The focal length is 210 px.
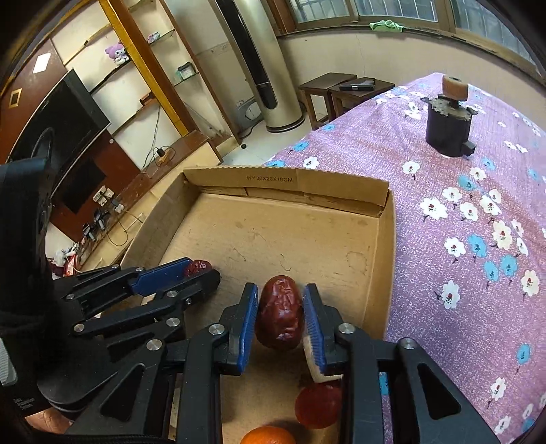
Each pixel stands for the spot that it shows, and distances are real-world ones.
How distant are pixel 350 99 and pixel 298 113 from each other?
33.94 inches

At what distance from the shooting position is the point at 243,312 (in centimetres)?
9.2

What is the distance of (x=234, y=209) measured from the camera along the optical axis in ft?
0.667

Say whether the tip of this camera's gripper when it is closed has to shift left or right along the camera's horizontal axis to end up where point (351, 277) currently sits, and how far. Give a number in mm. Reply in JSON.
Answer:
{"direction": "right", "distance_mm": 51}

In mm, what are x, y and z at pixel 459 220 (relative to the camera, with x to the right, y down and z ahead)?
(161, -14, 135)

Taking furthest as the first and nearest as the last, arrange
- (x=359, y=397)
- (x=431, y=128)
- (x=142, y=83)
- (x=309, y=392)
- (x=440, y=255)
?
(x=142, y=83), (x=431, y=128), (x=440, y=255), (x=309, y=392), (x=359, y=397)

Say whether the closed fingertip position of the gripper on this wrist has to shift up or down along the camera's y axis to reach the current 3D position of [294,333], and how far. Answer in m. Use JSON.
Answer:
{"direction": "down", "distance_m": 0.020}

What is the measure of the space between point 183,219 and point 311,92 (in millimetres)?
1334

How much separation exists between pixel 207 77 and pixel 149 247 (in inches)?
73.22

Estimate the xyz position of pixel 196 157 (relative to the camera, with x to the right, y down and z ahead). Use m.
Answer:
(-0.623, -0.589, 1.435)

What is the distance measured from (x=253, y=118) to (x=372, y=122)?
201.6 cm

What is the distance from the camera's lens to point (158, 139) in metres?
1.541

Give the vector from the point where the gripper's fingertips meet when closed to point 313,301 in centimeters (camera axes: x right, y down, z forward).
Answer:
(1.7, -0.3, -2.7)

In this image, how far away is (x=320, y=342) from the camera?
0.075 m

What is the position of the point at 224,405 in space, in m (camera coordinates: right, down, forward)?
(-0.038, 0.121, 0.109)

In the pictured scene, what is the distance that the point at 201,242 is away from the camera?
0.190 m

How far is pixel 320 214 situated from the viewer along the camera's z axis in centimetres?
17.6

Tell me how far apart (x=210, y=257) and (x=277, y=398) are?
0.128m

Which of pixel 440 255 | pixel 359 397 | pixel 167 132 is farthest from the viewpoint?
pixel 167 132

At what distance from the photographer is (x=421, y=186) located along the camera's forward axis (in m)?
0.164

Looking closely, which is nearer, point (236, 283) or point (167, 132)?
point (236, 283)

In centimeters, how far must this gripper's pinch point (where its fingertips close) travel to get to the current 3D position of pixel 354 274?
5.6

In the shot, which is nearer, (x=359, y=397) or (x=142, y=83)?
(x=359, y=397)

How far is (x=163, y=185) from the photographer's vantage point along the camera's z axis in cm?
139.8

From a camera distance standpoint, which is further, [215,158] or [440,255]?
[215,158]

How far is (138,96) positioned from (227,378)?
198.6cm

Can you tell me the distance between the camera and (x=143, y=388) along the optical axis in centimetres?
4.3
